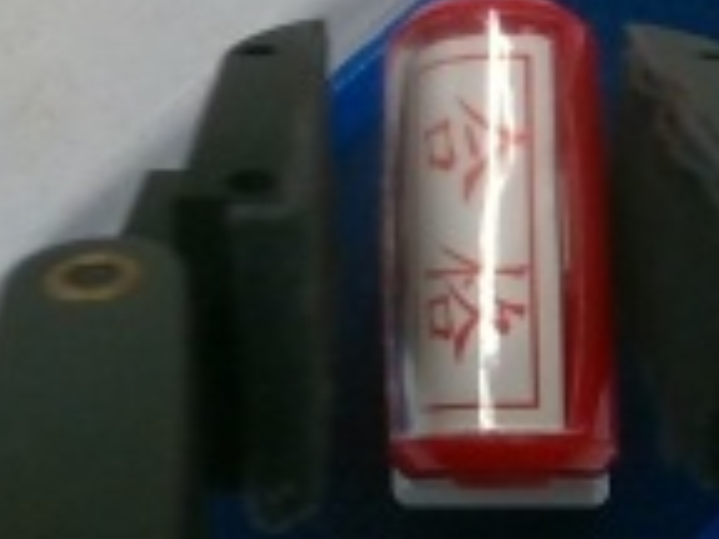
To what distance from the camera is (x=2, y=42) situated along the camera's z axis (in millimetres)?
171

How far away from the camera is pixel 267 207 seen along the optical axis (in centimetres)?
8.2

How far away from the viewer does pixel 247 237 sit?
0.08m

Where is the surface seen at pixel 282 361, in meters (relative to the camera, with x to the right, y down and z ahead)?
(-0.006, 0.007, 0.084)

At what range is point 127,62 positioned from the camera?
167mm

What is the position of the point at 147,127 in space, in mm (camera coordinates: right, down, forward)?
(-32, -22, 164)

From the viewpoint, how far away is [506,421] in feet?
0.31

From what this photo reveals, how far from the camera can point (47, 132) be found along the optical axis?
166 millimetres

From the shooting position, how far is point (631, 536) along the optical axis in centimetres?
12.9

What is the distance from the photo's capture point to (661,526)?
129 millimetres

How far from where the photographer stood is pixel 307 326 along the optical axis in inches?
3.29

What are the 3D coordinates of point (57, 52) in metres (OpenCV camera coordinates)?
(-0.047, -0.034, 0.169)
